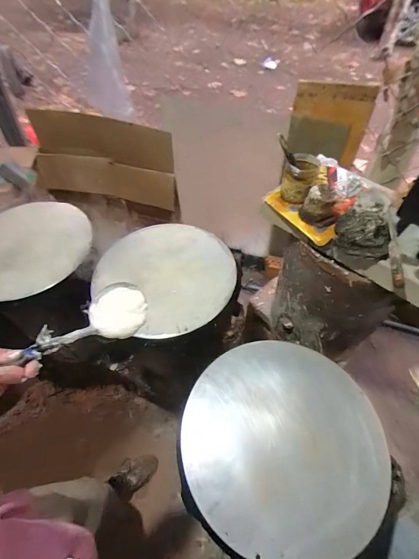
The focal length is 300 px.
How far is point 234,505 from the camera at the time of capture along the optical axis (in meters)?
0.527

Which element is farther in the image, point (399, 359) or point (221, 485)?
point (399, 359)

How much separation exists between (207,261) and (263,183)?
971mm

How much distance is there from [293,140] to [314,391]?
1107mm

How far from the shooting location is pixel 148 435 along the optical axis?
1306mm

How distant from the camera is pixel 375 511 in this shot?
1.679 ft

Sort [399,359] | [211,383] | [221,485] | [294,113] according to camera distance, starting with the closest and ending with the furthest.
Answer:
[221,485] → [211,383] → [294,113] → [399,359]

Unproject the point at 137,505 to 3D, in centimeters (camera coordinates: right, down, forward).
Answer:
(-27.6, 86.0, 115.4)

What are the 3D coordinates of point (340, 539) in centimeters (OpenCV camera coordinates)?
(21.6, 42.8, 49.8)

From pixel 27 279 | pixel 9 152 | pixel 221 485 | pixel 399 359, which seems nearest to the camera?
pixel 221 485

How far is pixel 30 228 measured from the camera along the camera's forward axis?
0.902 meters

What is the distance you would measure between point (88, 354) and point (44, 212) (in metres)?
0.541

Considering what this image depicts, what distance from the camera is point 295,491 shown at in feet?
1.768

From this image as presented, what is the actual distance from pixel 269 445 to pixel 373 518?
195 mm

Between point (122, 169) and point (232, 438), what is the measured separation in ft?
4.648

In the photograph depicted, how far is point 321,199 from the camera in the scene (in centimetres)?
70.8

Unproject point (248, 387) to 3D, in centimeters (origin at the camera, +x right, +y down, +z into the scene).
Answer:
(8.3, 23.2, 64.8)

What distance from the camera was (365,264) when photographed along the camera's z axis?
2.288ft

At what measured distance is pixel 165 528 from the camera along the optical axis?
1.101m

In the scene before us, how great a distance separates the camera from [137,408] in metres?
1.375

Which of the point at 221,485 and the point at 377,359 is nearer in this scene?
the point at 221,485

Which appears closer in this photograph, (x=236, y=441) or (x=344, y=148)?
(x=236, y=441)

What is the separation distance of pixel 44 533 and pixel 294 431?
444mm
